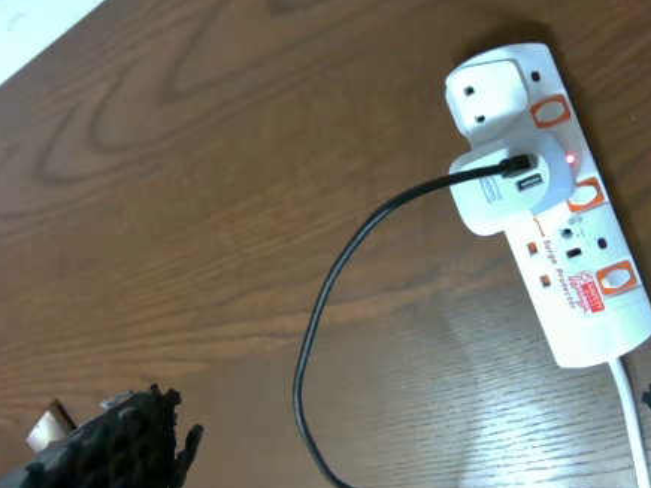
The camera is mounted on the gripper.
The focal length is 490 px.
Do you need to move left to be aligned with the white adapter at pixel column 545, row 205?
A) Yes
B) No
B
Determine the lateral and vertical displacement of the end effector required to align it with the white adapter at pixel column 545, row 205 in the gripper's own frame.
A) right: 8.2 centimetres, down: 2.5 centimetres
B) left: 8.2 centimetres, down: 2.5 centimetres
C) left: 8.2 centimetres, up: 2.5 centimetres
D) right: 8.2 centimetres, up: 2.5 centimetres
A
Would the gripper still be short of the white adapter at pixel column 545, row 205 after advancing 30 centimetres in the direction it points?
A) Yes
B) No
B
